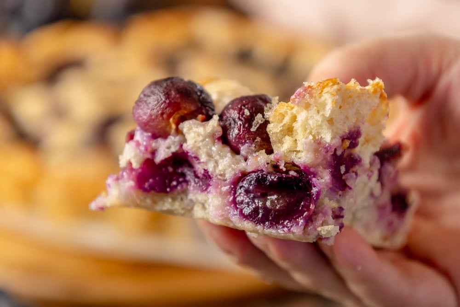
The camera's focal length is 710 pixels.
Query: How far does the dark purple grape seen at (275, 198) sit from the grape focaccia slice seen at (265, 160)? Answer in a sentence.
Result: The grape focaccia slice seen at (265, 160) and the dark purple grape seen at (275, 198) sit about 10mm from each other.
Query: Which lies at the greater depth: point (449, 77) or the dark purple grape seen at (275, 198)? Answer in a sentence.
Result: Of point (449, 77) and the dark purple grape seen at (275, 198), the more distant from the viewpoint is point (449, 77).
Query: Compute the depth of the grape focaccia slice in camera coordinates. Answer in a sentence.
Result: In camera coordinates, the grape focaccia slice has a depth of 179mm.
Query: Does point (406, 68) sit beyond the 100mm mark from the camera?
Result: yep
Query: Estimate the distance between the camera and point (169, 87). Answer in a sentence.
Result: The estimated depth of point (169, 87) from the camera is 188mm.
